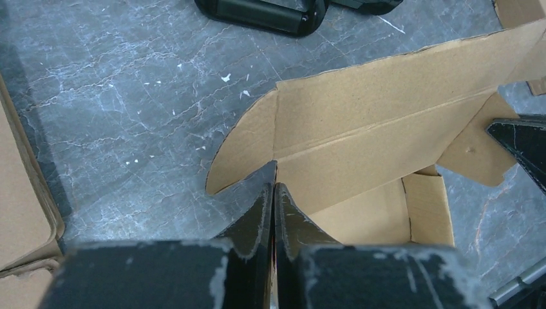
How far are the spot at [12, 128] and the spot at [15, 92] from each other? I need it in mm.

45

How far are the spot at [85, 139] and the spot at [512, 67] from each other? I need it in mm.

327

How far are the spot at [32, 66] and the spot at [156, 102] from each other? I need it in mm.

101

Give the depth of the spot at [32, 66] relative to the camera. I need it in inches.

9.2

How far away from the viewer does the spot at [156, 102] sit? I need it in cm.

26.1

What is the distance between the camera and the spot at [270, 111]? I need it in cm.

11.2

